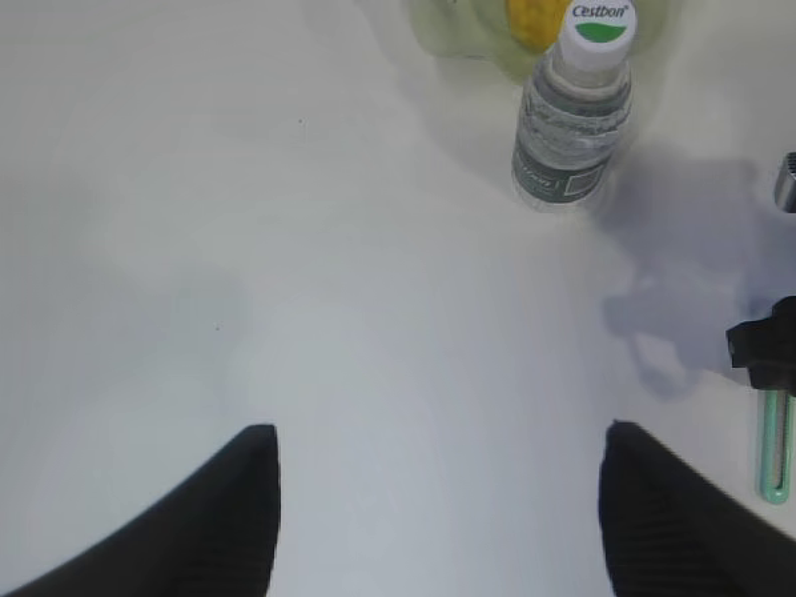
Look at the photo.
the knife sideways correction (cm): right 21
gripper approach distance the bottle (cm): 24
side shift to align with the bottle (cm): right 7
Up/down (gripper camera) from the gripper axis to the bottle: up
